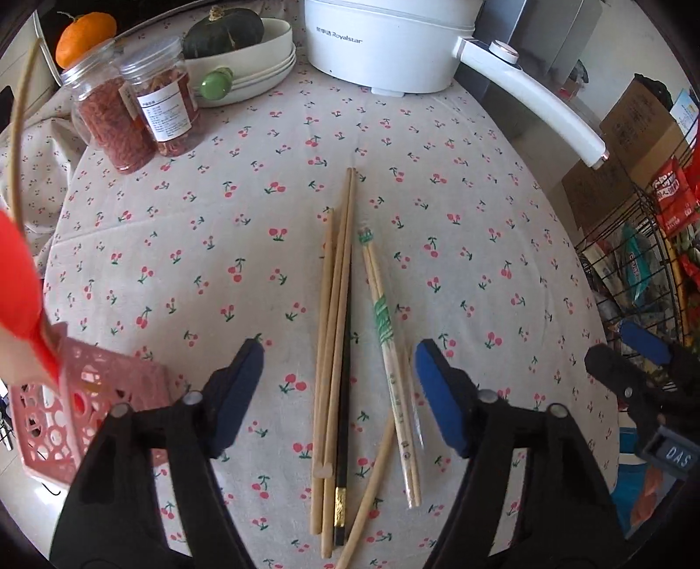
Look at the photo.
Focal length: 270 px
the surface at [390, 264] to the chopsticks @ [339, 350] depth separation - 3.3 cm
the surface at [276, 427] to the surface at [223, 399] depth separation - 7.4 cm
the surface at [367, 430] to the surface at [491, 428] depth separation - 9.1 cm
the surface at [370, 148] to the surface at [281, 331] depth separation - 6.8 cm
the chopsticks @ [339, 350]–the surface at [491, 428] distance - 11.3 cm
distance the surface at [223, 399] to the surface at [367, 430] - 11.2 cm
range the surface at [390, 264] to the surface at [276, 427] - 13.9 cm
